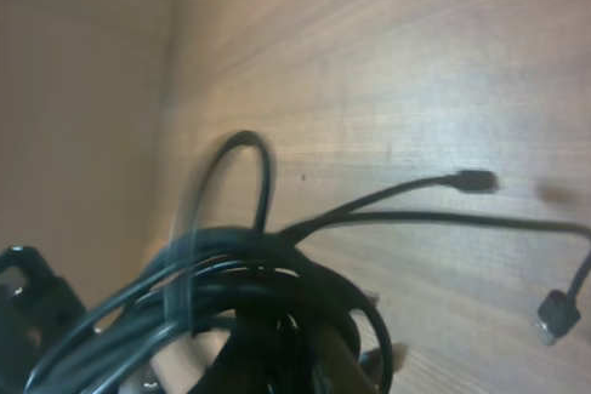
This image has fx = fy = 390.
1. After spinning the image a half circle, would the small plug near (471,181) lie left or right of centre?
left
2. Would the black plug near (557,313) have to move rightward in the picture to reach its centre?
no
3. Because of the small plug near (471,181), which side of the frame is the risky lane, right or left?
right
4. Hand placement for shoving the black plug near (557,313) away from the gripper: right or left side of it, from the camera's view?
left
